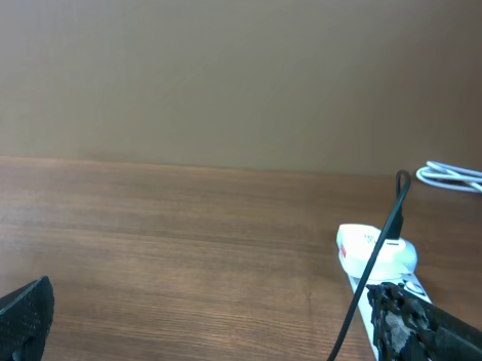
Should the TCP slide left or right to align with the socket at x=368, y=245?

That's right.

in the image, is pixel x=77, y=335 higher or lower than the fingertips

Pixel x=77, y=335 is lower in the image.

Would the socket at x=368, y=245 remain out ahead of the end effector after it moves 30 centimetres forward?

No.

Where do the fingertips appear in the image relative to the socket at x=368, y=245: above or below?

The fingertips appear below the socket at x=368, y=245 in the image.

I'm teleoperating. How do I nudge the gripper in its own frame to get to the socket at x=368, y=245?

Go 15.4 centimetres to the right, 13.2 centimetres down and 20.4 centimetres forward.

